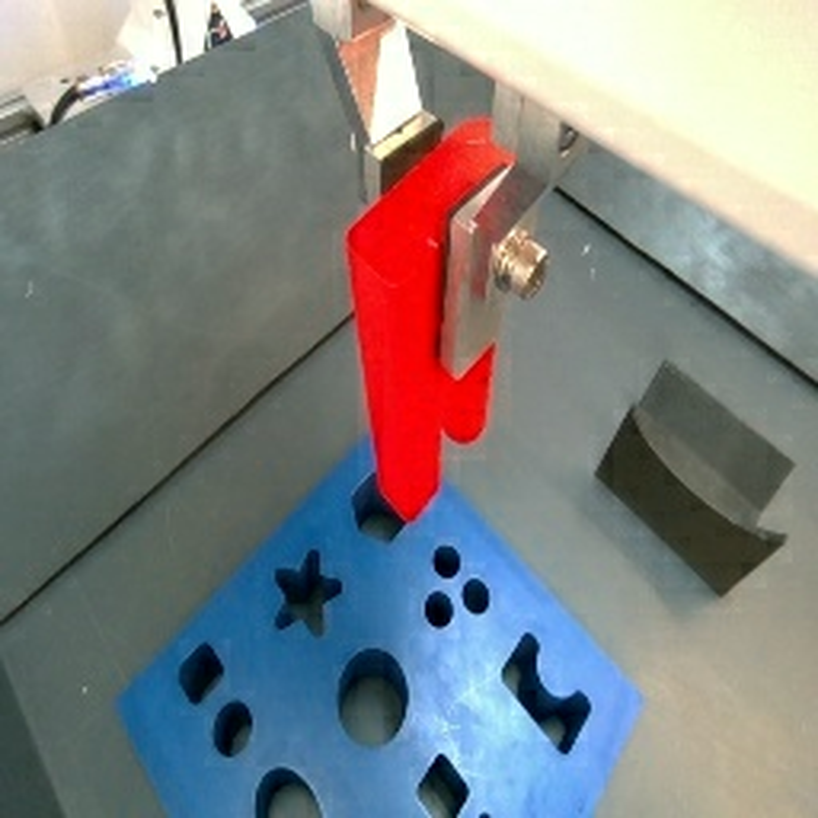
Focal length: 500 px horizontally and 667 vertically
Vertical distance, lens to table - 370 millimetres
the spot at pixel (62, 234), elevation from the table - 126 millimetres
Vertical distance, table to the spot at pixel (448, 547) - 47 millimetres
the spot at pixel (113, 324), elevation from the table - 82 millimetres
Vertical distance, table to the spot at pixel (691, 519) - 36 millimetres
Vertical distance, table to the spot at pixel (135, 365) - 60 millimetres
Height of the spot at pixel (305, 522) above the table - 49 millimetres
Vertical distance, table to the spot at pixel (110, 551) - 0 millimetres
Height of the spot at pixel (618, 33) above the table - 340 millimetres
